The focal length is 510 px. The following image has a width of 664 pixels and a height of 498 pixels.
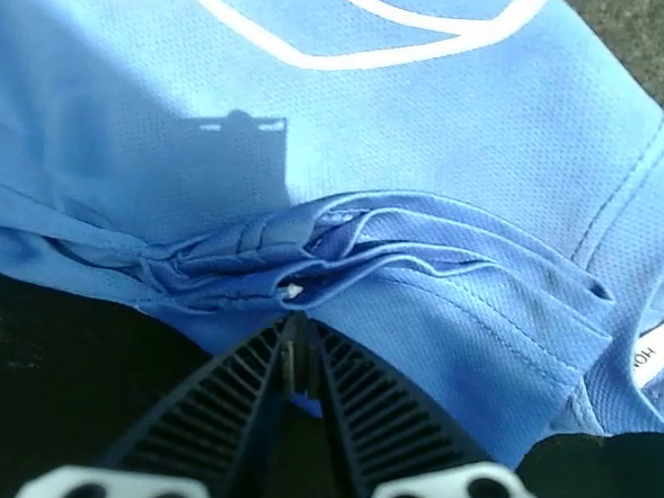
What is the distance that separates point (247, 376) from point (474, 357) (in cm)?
7.3

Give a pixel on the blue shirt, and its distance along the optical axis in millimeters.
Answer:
(394, 154), 142 millimeters

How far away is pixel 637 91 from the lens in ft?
0.448

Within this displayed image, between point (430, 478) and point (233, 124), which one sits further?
point (233, 124)

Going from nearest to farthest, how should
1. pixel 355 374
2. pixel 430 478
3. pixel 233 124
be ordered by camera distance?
pixel 430 478, pixel 355 374, pixel 233 124

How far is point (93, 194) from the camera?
0.147 meters

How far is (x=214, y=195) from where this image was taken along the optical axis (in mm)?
144

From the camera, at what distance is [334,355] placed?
0.115m

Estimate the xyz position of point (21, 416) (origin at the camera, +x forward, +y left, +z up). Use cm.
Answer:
(19.2, 11.6, -6.3)

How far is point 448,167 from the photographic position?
0.142 m

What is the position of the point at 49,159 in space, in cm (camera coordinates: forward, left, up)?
(14.4, 7.9, 2.5)

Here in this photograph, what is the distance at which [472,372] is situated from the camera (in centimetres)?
15.2

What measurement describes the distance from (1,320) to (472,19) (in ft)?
0.578

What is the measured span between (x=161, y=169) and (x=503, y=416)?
12.3 cm

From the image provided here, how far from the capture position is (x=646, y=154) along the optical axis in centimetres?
13.8

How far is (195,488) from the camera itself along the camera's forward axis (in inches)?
2.90

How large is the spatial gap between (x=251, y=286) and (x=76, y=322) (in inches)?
2.91

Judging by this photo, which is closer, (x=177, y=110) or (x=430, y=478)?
(x=430, y=478)
